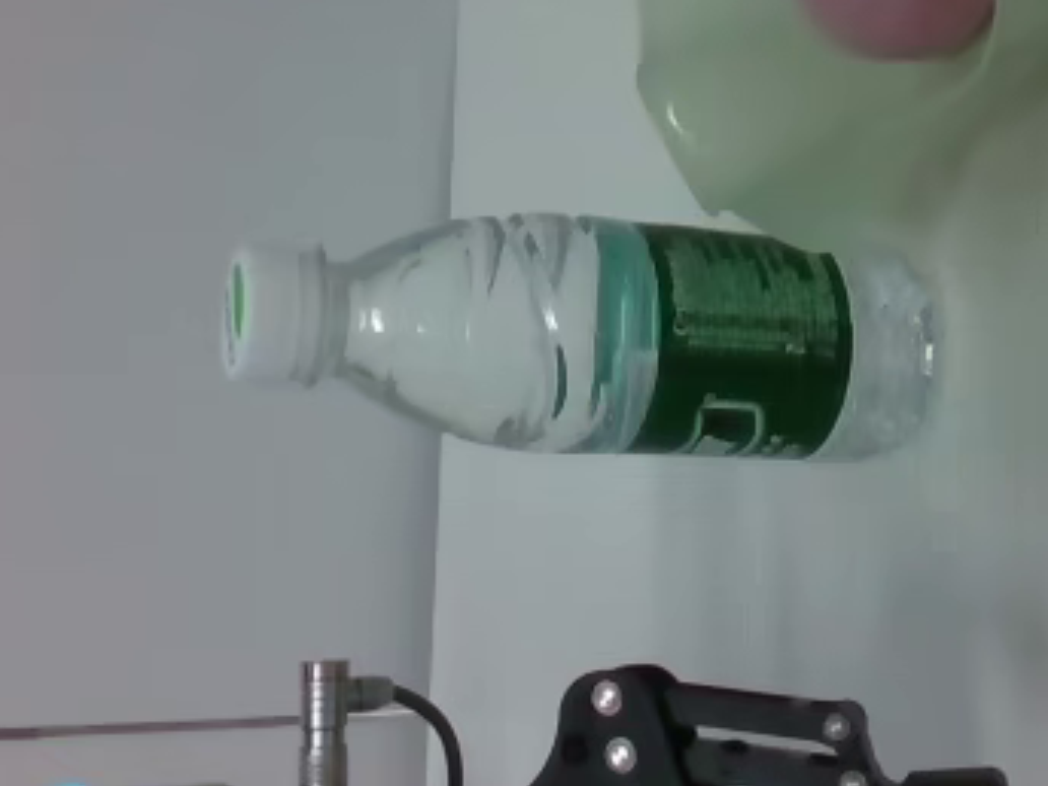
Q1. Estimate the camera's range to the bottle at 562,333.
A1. I'd estimate 44 centimeters.

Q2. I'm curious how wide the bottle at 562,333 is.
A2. Looks like 6 centimeters.

